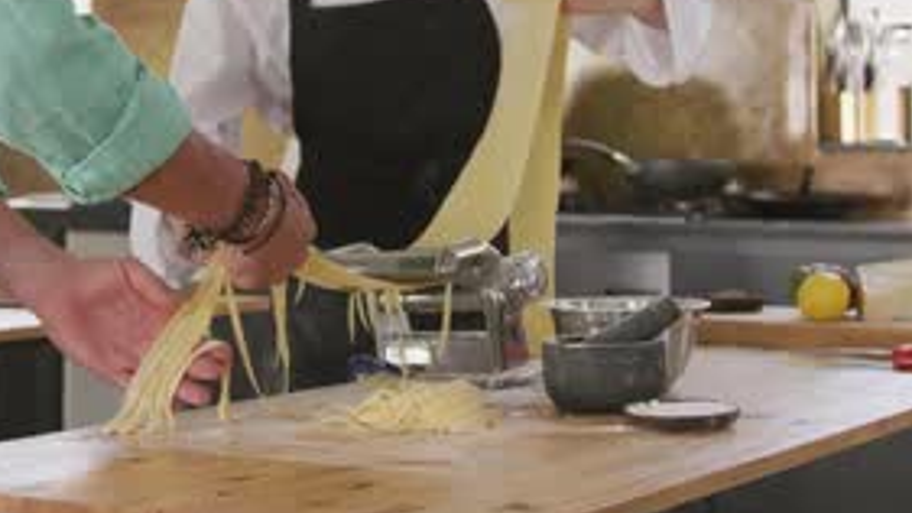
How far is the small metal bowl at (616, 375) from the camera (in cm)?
231.4
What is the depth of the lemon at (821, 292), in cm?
321.9
